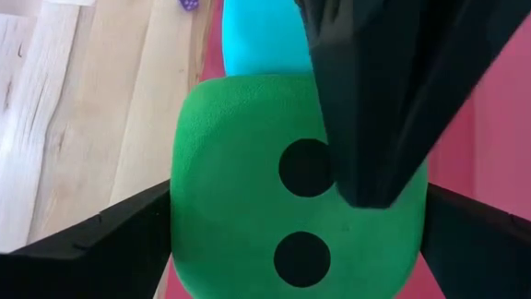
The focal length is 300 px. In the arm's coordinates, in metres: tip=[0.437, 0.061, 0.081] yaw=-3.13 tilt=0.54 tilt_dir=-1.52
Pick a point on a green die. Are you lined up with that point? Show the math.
Green die: at (293, 188)
Going straight down, the gripper lands at: (294, 187)
Error right in the picture ≈ -0.002 m
Error up in the picture ≈ 0.000 m
Picture right, in the arm's axes = (cos(yaw), sin(yaw)) = (cos(-3.13), sin(-3.13)) = (-1.000, -0.012)
Picture up, in the arm's axes = (-sin(yaw), cos(yaw)) = (0.012, -1.000)
Move = error right × picture right + error up × picture up = -0.002 × (-1.000, -0.012) + 0.000 × (0.012, -1.000) = (0.002, 0.000) m
New position = tip + move = (0.437, 0.061) + (0.002, 0.000) = (0.439, 0.061) m
Length of the move = √(0.002² + 0.000²) = 0.002 m
Lined up (within 0.02 m)? 0.002 < 0.02, so yes
